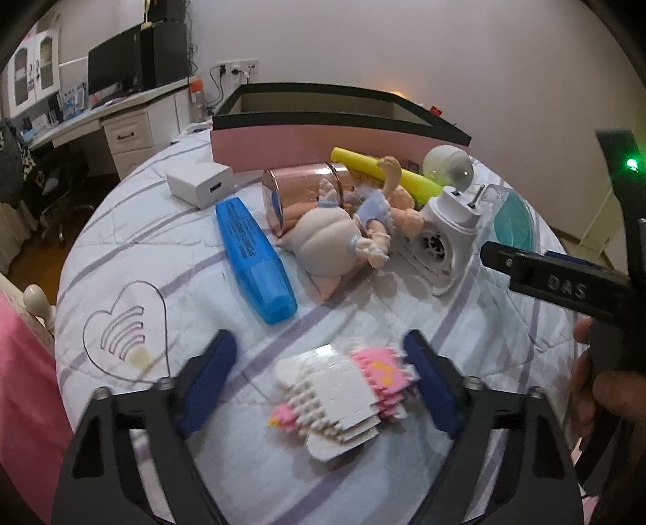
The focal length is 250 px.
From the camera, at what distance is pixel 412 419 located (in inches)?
3.61

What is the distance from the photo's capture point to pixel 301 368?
94 mm

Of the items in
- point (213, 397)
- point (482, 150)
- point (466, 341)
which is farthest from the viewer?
point (482, 150)

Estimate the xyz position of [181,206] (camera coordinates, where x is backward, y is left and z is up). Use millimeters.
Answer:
(-177, 111, 48)

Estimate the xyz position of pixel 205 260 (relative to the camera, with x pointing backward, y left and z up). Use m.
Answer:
(-0.143, 0.069, 0.003)

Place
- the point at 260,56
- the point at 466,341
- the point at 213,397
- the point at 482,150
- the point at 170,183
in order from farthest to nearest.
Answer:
the point at 482,150 > the point at 260,56 > the point at 170,183 > the point at 466,341 > the point at 213,397

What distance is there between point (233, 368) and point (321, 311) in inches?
2.08

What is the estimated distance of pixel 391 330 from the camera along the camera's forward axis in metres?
0.124

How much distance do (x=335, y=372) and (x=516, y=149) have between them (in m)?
2.004

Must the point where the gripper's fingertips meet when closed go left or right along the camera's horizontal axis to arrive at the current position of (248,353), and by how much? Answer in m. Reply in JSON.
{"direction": "left", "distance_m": 0.032}

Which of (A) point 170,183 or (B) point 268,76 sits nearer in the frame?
(A) point 170,183

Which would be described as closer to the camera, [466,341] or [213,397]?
[213,397]

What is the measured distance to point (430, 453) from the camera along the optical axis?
80 mm

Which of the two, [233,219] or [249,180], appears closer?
[233,219]

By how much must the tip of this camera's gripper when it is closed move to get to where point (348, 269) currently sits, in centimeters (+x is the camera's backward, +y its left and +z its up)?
(-0.2, -1.7, 3.3)

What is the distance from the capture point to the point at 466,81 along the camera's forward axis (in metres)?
0.964

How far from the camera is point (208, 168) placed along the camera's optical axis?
0.184m

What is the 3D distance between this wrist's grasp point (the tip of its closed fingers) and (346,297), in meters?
0.024

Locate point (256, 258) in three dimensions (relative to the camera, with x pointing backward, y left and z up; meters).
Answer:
(-0.130, 0.032, 0.004)

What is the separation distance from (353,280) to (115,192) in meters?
0.256

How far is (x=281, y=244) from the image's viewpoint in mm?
153

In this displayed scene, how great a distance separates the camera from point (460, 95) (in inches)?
41.08

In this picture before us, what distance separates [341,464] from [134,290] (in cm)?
14.4

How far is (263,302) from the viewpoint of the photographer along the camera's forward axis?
0.379 feet

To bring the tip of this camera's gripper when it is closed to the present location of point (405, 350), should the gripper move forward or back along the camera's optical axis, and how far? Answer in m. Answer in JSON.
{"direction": "back", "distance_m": 0.026}

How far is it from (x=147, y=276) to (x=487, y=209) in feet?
1.043

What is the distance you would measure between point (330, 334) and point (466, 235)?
9.5 centimetres
